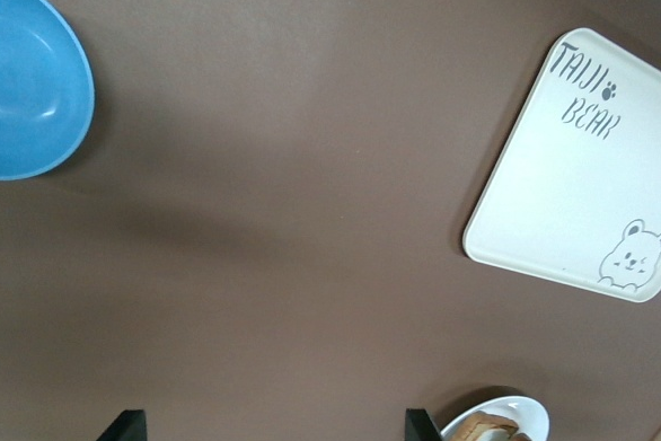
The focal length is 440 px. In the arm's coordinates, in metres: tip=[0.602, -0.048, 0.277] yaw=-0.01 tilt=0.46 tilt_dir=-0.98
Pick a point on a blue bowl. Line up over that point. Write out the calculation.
Blue bowl: at (16, 79)
Where the gripper would land: (210, 191)
Offset right in the picture ≈ -0.131 m
Offset up in the picture ≈ 0.104 m
Picture right, in the arm's axes = (cos(yaw), sin(yaw)) = (cos(-0.01), sin(-0.01)) = (1.000, -0.010)
Picture up, in the arm's axes = (-sin(yaw), cos(yaw)) = (0.010, 1.000)
Move = offset right × picture right + offset up × picture up = -0.131 × (1.000, -0.010) + 0.104 × (0.010, 1.000) = (-0.130, 0.105) m
Goal = tip + move = (0.602, -0.048) + (-0.130, 0.105) = (0.472, 0.057) m
Distance to move = √((-0.130)² + 0.105²) = 0.167 m
Lined up already (within 0.02 m)? 0.167 ≥ 0.02, so no
